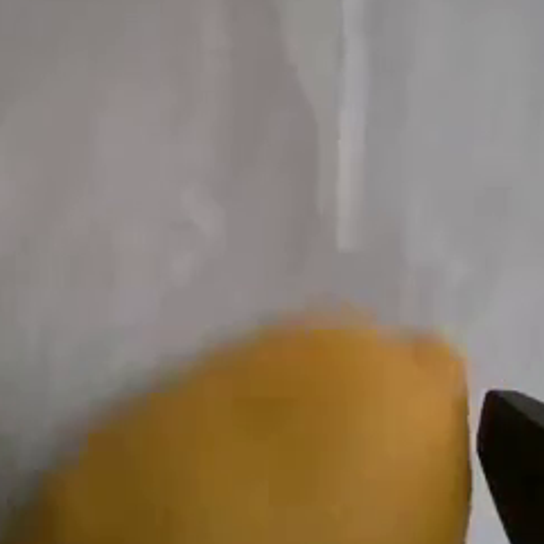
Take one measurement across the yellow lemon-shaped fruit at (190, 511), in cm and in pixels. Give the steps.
True size ≈ 7.1 cm
Opposite edges: (21, 511), (468, 511)
Apparent size = 468 - 21 = 447 px
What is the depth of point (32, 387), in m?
0.127
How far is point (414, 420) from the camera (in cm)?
11.4
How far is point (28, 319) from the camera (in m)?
0.130
